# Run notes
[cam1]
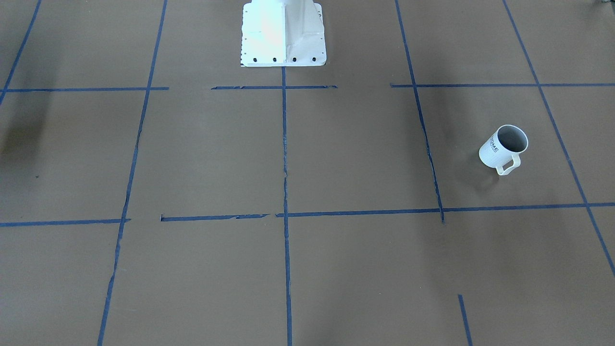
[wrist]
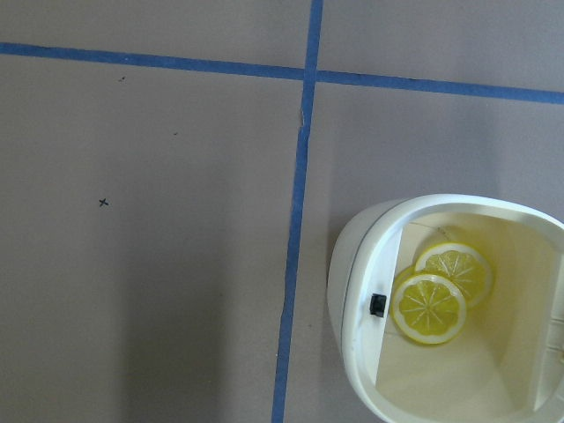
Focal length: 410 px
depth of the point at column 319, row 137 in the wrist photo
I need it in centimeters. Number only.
35.2
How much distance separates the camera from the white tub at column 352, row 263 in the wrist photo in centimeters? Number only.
22.7
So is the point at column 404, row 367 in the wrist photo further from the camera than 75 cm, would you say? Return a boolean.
False
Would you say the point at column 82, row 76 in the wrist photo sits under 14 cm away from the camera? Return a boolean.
False
